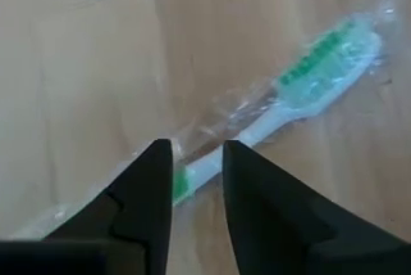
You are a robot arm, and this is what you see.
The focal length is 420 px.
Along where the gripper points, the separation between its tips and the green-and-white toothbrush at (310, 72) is 2 cm.
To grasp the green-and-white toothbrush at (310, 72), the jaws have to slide right.
